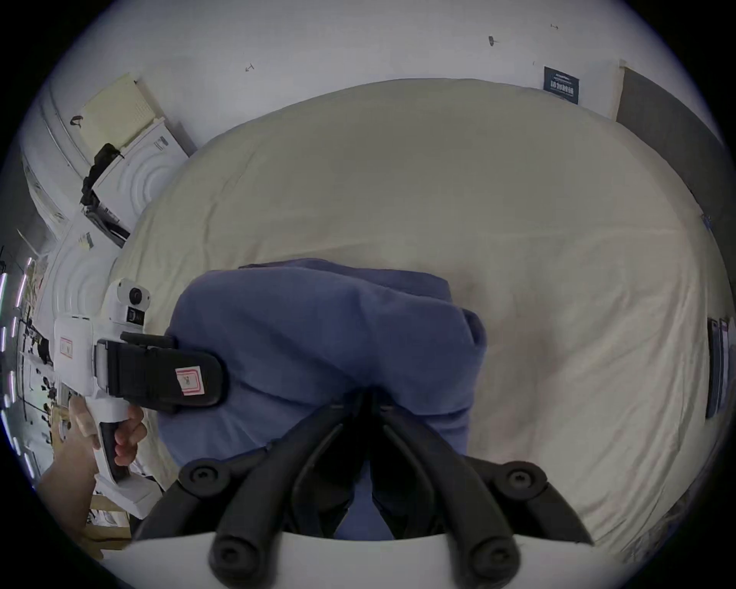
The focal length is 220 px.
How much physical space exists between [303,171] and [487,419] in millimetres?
309

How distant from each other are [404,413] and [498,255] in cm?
12.4

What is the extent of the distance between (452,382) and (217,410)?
150 mm

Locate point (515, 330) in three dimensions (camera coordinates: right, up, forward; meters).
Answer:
(0.091, -0.022, 0.115)

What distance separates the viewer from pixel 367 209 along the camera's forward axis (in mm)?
181

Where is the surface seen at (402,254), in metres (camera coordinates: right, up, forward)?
(0.025, 0.029, 0.153)

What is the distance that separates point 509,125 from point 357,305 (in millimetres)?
370

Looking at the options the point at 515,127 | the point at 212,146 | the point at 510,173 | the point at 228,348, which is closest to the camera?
the point at 228,348

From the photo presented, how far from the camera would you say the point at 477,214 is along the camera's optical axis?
0.512 ft

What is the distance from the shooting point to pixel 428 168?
194 mm

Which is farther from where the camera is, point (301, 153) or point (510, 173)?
point (301, 153)

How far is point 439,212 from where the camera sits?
164mm

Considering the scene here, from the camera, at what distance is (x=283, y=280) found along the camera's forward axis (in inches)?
4.63

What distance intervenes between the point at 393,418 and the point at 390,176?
20.8 centimetres

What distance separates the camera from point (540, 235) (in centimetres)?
13.6

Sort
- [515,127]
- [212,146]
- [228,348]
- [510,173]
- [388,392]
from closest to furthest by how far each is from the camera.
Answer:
[388,392] < [228,348] < [510,173] < [515,127] < [212,146]

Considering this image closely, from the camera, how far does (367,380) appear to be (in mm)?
105

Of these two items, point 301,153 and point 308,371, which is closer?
point 308,371

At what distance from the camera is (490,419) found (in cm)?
9.9

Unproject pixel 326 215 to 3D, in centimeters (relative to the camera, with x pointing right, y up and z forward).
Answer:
(-3.9, 7.3, 19.0)

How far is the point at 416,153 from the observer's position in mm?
212

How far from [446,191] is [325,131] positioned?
0.273m

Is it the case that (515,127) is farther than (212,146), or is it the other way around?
(212,146)
